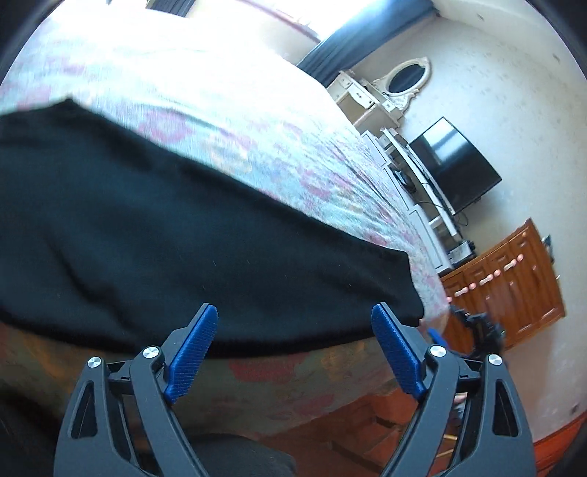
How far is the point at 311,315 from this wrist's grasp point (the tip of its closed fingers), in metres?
0.108

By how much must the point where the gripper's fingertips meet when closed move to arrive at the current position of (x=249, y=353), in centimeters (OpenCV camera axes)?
(-3.6, 5.5, 3.8)

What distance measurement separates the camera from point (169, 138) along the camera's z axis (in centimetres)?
23.0

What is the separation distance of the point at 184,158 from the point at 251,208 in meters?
0.103

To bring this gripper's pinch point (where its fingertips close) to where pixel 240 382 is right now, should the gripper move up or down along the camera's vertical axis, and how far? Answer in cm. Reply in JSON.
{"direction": "down", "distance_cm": 7.6}

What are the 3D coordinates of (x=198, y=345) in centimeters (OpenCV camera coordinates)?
(-4.2, 4.4, 8.7)

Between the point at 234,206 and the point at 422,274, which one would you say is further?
the point at 422,274

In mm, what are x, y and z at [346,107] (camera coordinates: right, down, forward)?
(609, -1596, 2208)

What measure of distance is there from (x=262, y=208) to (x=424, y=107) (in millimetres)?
2497

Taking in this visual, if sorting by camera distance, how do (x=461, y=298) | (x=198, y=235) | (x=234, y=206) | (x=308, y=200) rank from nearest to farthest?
(x=198, y=235) < (x=234, y=206) < (x=308, y=200) < (x=461, y=298)

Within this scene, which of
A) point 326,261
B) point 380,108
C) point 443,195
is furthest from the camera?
point 380,108

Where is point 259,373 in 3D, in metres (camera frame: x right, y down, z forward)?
(-0.029, 0.108, 0.167)

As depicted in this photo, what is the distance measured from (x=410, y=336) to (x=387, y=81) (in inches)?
123.95

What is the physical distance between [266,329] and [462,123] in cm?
238.3

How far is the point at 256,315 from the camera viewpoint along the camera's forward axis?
195 millimetres

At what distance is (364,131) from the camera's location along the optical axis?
200.8 cm

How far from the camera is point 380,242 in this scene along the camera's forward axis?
439 mm

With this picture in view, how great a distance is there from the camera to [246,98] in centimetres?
43.0

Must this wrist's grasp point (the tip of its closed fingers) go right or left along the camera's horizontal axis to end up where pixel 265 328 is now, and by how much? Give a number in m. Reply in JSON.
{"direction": "left", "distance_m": 0.025}

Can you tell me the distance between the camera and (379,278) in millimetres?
348

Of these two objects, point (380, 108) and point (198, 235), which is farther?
point (380, 108)

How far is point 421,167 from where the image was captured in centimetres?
155.1

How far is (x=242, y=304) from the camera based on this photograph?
194 millimetres

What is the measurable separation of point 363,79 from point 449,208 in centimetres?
213.2

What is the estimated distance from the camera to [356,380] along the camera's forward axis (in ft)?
0.800

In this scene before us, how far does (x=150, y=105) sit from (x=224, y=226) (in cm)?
23.3

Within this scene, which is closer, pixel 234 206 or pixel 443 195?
pixel 234 206
